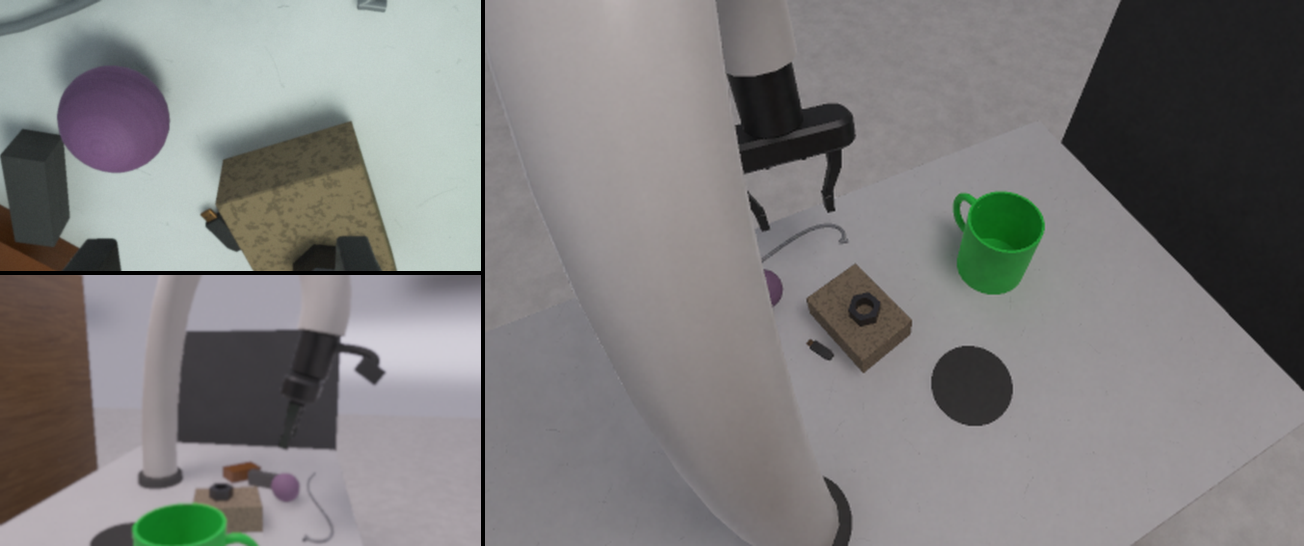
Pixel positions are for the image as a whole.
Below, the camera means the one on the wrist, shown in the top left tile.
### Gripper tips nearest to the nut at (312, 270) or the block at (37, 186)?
nut

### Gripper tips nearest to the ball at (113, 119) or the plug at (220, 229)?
ball

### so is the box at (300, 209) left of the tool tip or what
No

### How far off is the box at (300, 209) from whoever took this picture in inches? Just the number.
9.3

